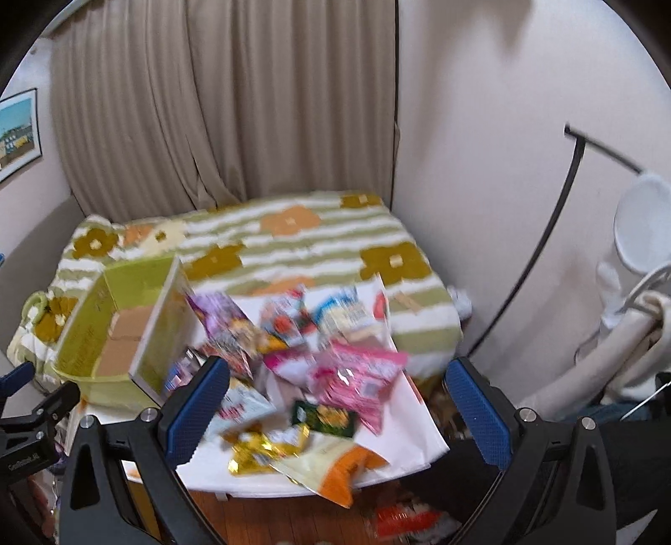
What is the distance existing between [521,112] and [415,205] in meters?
0.796

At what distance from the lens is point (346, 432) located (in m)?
0.331

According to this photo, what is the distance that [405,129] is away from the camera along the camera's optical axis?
3.866 feet

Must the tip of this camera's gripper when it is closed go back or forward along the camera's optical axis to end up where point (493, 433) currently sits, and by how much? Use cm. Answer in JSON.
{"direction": "back", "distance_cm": 6.3}

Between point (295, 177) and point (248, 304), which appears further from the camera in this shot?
point (295, 177)

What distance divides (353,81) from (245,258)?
42.90 inches

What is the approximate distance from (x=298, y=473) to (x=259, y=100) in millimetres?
1436

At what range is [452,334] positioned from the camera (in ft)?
2.398

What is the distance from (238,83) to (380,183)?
1032mm

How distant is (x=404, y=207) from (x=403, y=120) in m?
0.516

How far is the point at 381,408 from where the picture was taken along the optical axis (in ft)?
1.201

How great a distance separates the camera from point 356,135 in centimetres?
130.1

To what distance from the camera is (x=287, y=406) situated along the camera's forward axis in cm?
35.6

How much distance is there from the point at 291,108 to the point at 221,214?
0.682 metres

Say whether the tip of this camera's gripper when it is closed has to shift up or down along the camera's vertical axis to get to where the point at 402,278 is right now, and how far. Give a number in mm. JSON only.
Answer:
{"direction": "up", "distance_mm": 59}

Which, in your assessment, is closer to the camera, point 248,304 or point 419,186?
point 248,304

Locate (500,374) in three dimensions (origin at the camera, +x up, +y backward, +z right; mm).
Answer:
(-338, -787, 628)

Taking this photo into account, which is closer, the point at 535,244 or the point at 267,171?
the point at 535,244

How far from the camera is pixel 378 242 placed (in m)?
1.038

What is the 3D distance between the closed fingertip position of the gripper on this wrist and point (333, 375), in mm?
260

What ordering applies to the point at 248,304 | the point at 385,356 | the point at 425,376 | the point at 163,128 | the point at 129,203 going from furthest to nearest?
the point at 129,203 > the point at 163,128 > the point at 425,376 > the point at 248,304 > the point at 385,356

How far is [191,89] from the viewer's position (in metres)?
0.834

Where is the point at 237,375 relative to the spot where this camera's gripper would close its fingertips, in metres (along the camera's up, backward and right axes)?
(-0.089, -0.198, -0.138)

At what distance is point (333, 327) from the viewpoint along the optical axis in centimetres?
43.9

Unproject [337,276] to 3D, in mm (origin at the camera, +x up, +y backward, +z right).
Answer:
(31, -886, 7)

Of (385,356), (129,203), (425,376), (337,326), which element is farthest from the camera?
(129,203)

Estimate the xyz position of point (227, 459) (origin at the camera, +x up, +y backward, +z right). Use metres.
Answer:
(-0.259, -0.292, -0.160)
